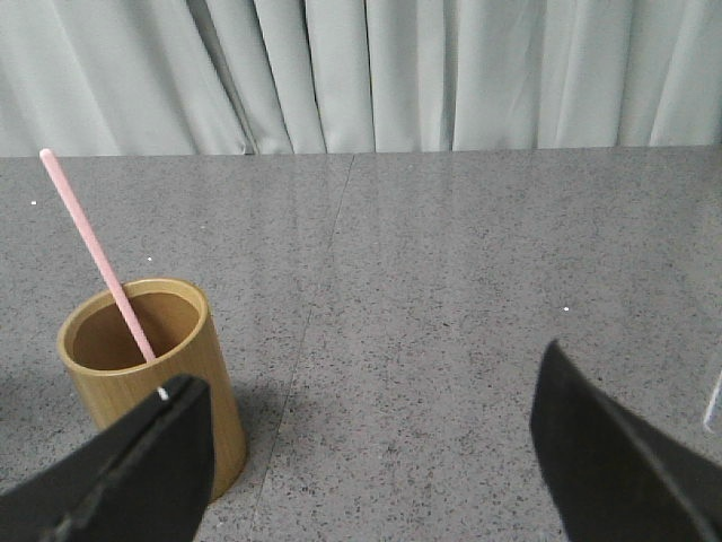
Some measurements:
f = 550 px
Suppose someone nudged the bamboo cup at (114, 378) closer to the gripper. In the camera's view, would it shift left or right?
right
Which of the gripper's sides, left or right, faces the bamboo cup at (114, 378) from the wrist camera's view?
left
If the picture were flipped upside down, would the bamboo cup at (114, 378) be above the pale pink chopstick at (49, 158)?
yes
